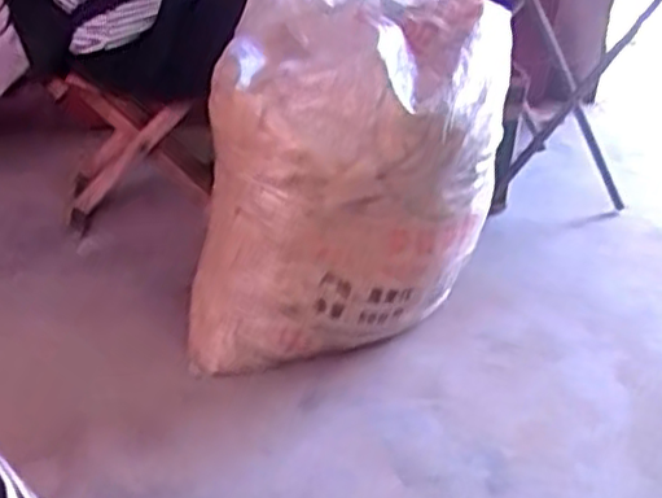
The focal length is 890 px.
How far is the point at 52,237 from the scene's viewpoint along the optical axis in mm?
1503

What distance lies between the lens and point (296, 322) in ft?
3.890

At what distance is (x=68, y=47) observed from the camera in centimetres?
134.4

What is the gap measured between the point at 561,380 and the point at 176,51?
0.759 meters

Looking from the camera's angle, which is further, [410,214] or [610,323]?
[610,323]

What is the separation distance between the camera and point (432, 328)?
4.337 feet

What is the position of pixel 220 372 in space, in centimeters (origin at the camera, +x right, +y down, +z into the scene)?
(-14.7, 16.5, 117.1)

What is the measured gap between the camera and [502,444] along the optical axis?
111.8 cm

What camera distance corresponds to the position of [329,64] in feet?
3.614

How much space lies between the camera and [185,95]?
1465mm

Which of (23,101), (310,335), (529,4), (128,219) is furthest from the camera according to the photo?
(23,101)

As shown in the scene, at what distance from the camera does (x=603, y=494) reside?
3.533 feet

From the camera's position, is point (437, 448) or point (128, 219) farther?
point (128, 219)

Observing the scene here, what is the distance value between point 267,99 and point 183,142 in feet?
1.752

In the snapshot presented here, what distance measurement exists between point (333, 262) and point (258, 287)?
0.340ft

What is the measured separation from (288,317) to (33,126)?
782 millimetres

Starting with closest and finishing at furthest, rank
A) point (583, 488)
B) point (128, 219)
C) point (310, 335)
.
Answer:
point (583, 488) → point (310, 335) → point (128, 219)

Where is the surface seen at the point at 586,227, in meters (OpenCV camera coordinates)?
(0.478, -0.039, 1.676)

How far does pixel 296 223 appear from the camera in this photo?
1.135 meters

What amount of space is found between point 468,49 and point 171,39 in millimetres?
494

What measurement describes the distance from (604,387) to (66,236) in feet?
2.952

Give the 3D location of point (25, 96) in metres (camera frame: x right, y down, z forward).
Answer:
(-0.575, -0.286, 1.669)

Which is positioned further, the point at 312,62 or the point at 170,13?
the point at 170,13
